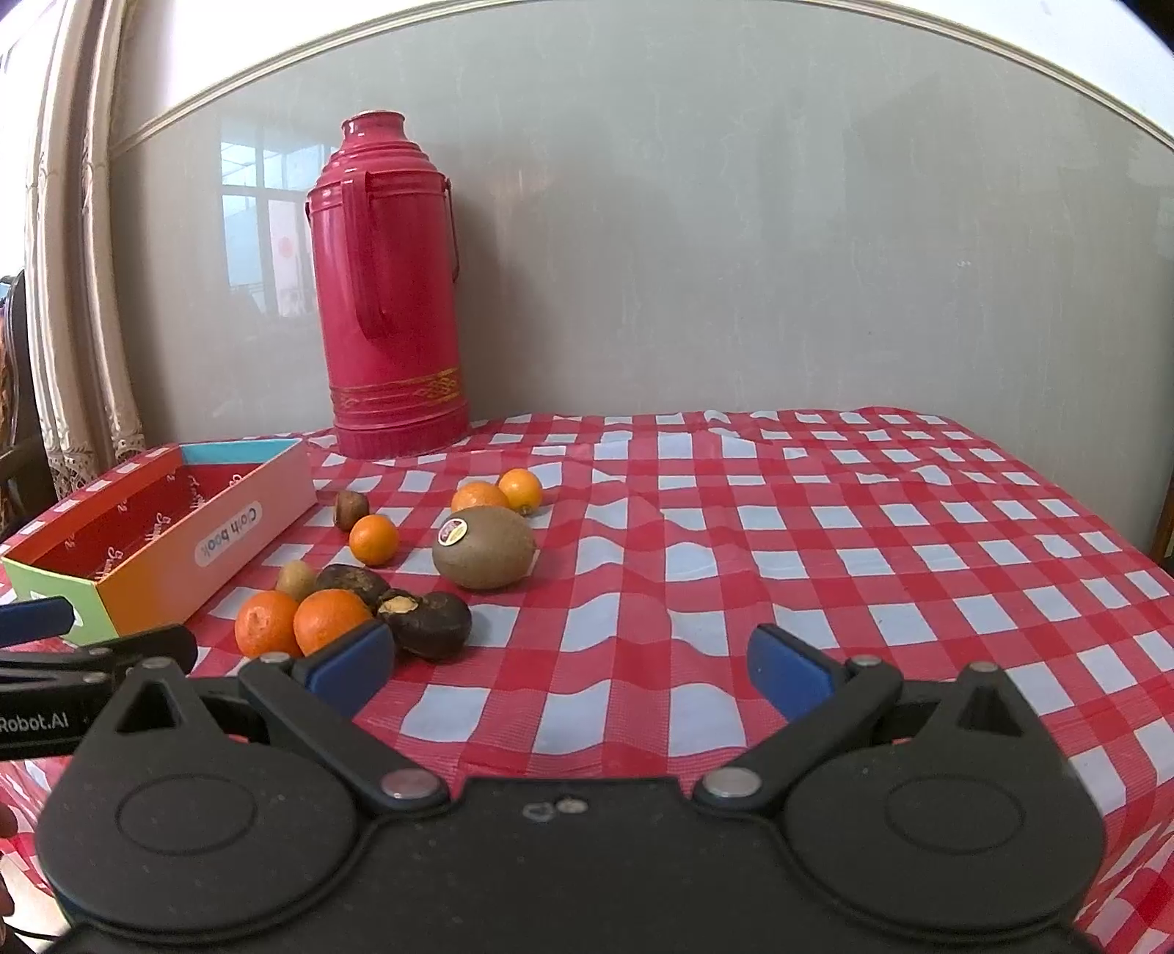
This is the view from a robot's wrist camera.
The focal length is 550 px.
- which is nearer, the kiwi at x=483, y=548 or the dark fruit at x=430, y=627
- The dark fruit
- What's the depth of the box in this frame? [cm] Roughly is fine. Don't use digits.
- Thirty-one centimetres
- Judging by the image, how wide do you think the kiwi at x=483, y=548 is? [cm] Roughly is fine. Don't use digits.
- Six centimetres
